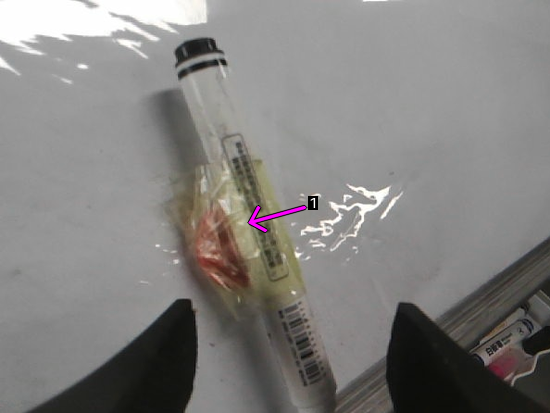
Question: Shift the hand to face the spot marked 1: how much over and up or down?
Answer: left by 12 mm, up by 23 mm

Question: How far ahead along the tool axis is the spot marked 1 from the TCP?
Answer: about 19 mm

